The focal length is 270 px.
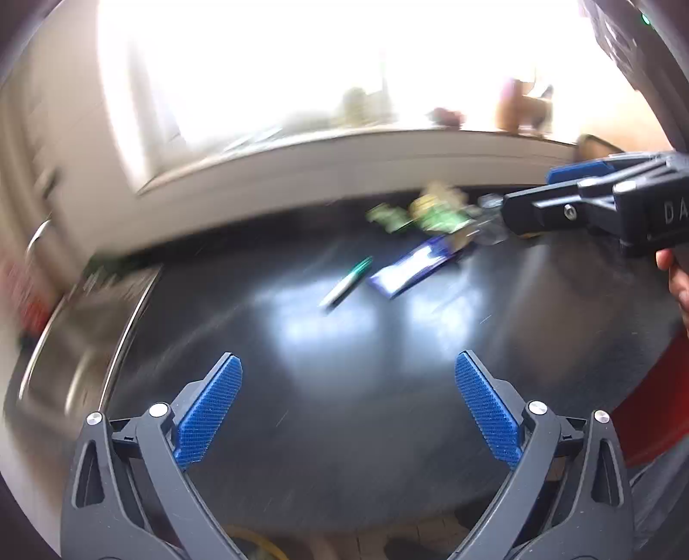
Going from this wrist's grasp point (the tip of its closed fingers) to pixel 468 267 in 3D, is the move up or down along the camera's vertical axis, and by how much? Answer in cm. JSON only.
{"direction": "up", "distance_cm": 5.4}

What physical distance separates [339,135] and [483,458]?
0.521m

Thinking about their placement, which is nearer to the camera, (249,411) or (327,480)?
(327,480)

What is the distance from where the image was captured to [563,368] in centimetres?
22.9

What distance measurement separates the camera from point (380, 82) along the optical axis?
1.426 ft

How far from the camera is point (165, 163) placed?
18.49 inches

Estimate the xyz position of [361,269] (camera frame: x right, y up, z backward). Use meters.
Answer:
(0.023, 0.015, -0.393)

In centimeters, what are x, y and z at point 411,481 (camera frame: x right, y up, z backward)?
(5.8, -18.0, -18.1)

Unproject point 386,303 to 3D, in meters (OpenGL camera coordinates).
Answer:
(0.055, -0.031, -0.351)

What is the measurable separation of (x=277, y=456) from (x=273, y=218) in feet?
1.413

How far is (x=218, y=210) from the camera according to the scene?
49.1 centimetres

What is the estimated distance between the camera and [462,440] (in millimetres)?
202

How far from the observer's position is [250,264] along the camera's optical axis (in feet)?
1.485

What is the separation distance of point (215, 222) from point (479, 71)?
2.232 ft

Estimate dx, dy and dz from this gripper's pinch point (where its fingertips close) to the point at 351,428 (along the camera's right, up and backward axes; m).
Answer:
(0.005, -0.110, -0.099)

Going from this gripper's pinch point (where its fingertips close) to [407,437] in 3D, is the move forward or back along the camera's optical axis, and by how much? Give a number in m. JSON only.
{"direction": "forward", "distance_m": 0.085}

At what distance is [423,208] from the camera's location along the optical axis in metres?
0.459

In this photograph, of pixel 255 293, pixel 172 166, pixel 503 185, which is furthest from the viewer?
pixel 503 185

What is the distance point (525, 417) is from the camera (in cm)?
6.2

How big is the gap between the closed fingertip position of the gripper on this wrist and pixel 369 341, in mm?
183

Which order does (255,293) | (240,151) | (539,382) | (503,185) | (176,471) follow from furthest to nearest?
(503,185)
(240,151)
(255,293)
(539,382)
(176,471)

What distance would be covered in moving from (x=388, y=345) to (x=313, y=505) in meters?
0.195

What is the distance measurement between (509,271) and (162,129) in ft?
2.453

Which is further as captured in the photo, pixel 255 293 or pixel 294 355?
pixel 255 293

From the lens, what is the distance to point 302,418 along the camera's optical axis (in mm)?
241

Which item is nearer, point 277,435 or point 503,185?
point 277,435

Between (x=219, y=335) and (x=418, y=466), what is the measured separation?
0.296 meters
